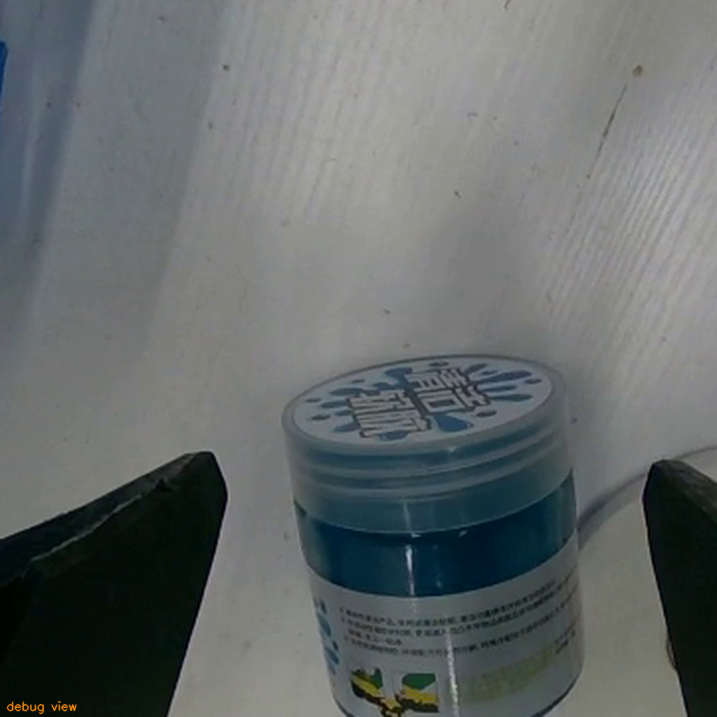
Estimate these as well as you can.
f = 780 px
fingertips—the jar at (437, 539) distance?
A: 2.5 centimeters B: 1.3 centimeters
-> B: 1.3 centimeters
